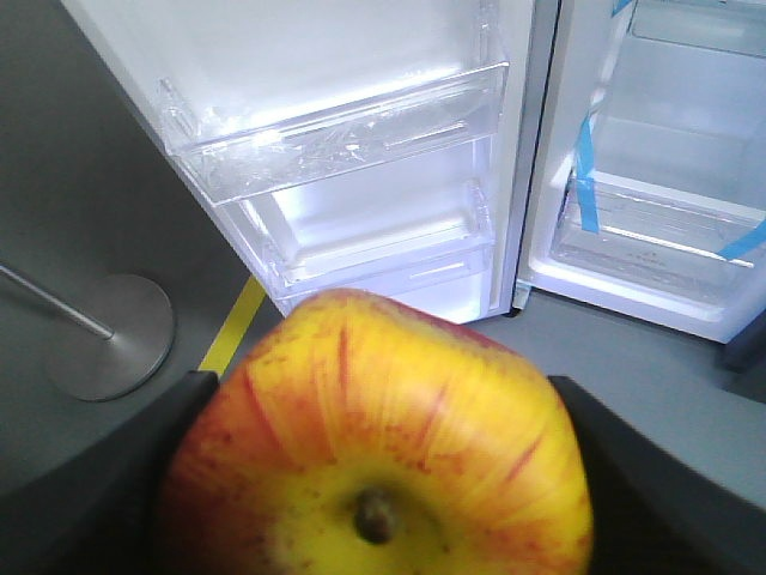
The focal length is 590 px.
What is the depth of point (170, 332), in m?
1.192
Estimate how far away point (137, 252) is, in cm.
132.4
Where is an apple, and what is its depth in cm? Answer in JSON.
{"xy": [377, 419], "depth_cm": 8.5}
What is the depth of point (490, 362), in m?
0.094
